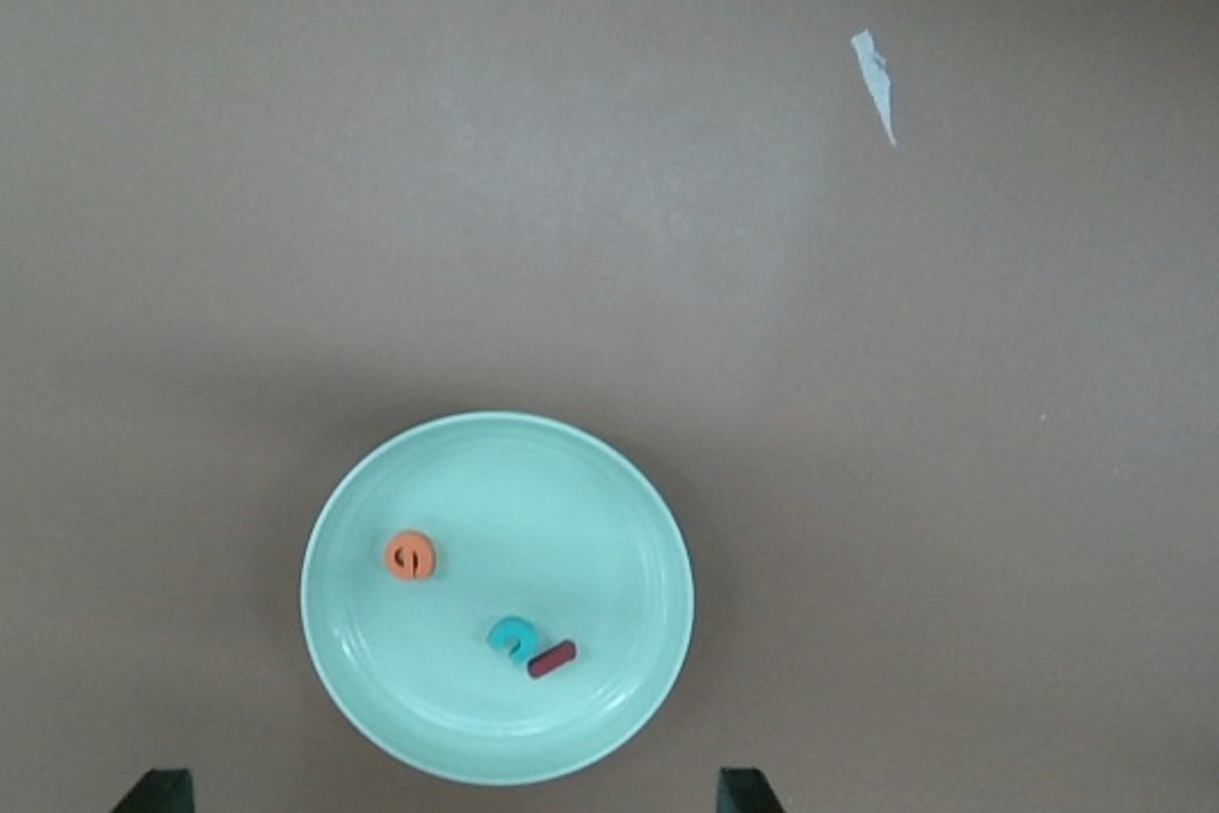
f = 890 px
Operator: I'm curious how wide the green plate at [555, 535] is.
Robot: 19.7 centimeters
